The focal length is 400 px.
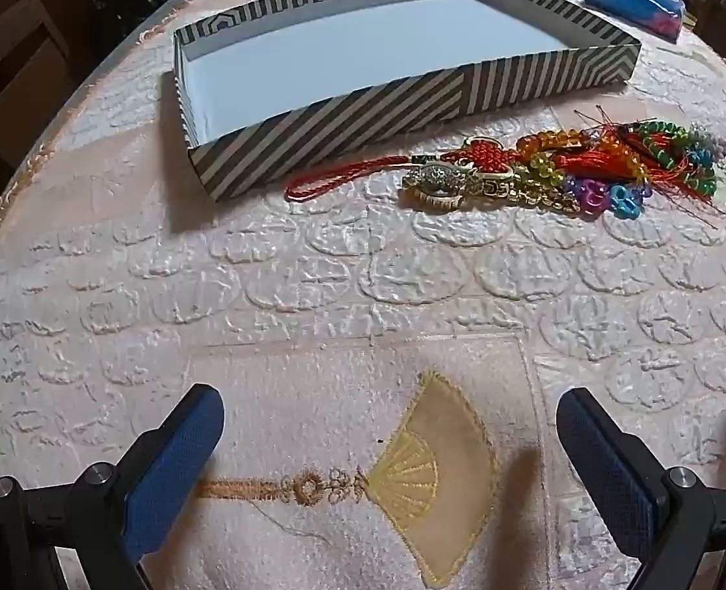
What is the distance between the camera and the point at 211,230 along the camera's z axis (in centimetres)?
18.6

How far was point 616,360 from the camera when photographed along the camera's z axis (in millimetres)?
134

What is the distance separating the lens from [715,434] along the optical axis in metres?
0.109

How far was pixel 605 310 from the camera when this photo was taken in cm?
14.5

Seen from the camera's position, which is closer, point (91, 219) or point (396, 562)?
point (396, 562)

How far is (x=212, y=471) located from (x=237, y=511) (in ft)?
0.056

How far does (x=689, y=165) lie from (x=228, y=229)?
0.272 metres

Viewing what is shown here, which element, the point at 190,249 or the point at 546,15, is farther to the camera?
the point at 546,15

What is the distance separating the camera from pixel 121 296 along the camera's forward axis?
0.171 m

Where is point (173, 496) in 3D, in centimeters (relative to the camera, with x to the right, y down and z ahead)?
(-4.8, 5.1, 8.4)

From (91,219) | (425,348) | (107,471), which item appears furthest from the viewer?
(91,219)

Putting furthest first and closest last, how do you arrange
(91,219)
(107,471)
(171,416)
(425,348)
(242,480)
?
1. (91,219)
2. (425,348)
3. (242,480)
4. (171,416)
5. (107,471)

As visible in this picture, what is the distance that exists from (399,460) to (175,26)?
53.1 centimetres

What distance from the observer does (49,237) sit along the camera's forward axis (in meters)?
0.201

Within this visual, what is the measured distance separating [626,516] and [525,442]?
0.061 metres

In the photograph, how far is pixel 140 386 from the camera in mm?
146

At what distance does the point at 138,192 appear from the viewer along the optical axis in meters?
0.209

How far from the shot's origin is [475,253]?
6.53 inches

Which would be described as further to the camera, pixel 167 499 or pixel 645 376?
pixel 645 376

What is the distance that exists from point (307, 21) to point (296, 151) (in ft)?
0.757

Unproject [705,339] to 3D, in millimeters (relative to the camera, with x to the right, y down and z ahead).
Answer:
(153, 22, 131)

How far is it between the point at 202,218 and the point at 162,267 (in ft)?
0.108

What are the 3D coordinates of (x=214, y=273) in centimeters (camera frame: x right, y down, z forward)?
(-6.7, -0.9, 17.1)
